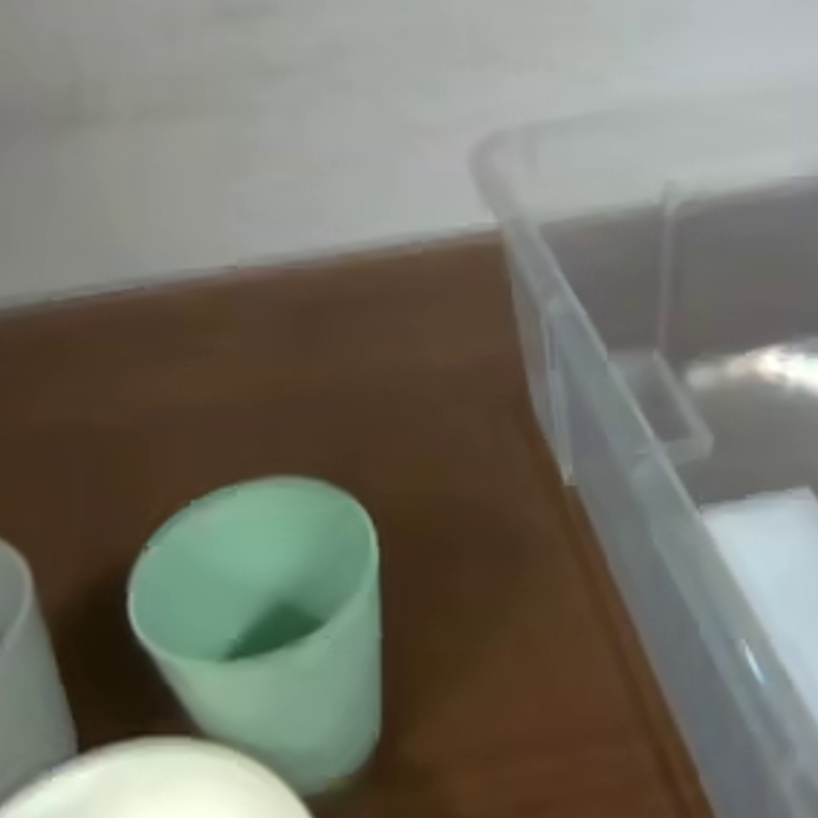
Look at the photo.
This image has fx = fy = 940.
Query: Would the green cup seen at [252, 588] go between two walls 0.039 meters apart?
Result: no
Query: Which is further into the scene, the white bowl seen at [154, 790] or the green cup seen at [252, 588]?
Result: the green cup
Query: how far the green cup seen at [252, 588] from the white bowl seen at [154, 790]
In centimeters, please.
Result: ~7 centimeters
